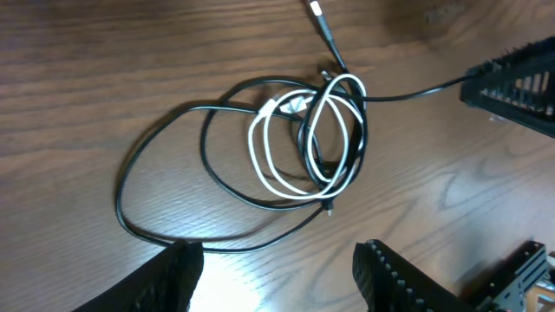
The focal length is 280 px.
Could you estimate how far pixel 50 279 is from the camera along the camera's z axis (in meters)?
0.211

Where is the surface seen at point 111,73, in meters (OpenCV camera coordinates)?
(-0.131, -0.065, 0.217)

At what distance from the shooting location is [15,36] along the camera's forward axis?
19.2 cm

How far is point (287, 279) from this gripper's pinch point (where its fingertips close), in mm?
229

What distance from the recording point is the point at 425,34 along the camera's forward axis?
1.181 feet

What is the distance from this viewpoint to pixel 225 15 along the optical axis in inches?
9.86

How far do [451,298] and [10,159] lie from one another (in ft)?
0.869

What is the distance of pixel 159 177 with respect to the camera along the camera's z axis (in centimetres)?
23.8

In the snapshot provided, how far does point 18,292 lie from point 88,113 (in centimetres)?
14.0

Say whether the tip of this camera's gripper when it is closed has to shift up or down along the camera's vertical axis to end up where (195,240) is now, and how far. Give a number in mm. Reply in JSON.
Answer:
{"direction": "down", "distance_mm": 43}

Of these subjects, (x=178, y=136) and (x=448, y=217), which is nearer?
(x=178, y=136)

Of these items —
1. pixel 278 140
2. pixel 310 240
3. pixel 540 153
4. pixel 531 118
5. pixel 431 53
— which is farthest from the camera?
pixel 540 153

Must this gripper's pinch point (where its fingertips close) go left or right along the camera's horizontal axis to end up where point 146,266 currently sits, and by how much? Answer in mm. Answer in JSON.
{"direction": "left", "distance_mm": 33}

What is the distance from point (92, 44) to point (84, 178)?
0.333ft

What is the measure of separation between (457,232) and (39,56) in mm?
530

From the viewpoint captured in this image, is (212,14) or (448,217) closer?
(212,14)

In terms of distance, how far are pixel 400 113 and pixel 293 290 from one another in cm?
24.6

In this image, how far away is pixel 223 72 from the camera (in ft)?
0.834

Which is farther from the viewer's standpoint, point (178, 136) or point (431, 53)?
point (431, 53)

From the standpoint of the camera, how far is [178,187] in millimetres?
246

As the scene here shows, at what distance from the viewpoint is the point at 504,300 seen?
1.474 ft

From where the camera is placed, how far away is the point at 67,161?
210 mm

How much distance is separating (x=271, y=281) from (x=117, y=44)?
259mm

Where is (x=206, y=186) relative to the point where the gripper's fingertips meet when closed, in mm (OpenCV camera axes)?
(-65, -6, 161)

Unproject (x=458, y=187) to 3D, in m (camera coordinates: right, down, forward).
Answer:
(0.266, 0.047, 0.416)

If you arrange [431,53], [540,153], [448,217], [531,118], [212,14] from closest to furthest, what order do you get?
[531,118]
[212,14]
[431,53]
[448,217]
[540,153]

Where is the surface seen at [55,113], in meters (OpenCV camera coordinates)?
(-0.164, -0.032, 0.204)
